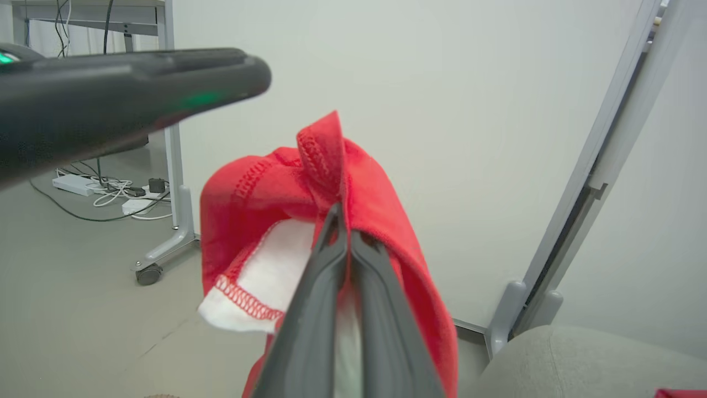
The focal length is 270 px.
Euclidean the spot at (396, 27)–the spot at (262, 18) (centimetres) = 30.2
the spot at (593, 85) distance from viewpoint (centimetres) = 46.3
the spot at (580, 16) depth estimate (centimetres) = 43.5
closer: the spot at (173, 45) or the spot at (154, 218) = spot at (173, 45)
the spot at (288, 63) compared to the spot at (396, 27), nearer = spot at (396, 27)
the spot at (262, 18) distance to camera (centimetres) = 59.5
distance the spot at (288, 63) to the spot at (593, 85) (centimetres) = 60.4
